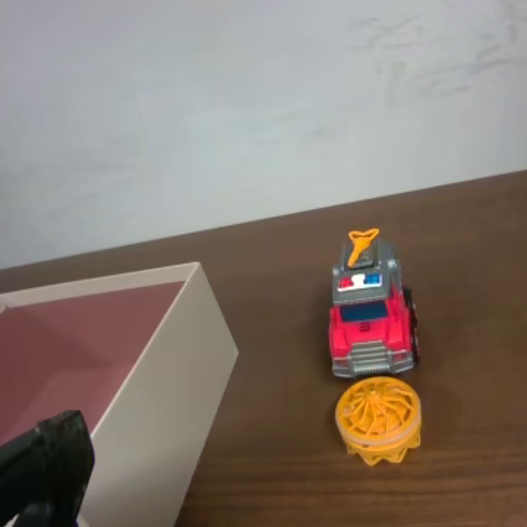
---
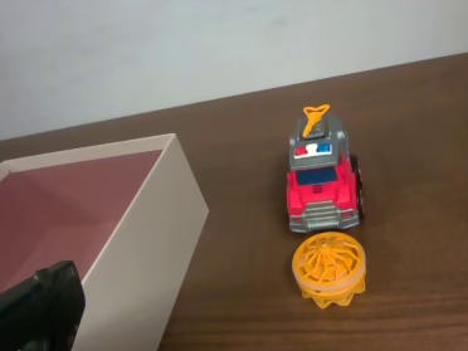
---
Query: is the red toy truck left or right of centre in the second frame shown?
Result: right
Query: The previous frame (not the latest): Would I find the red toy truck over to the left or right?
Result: right
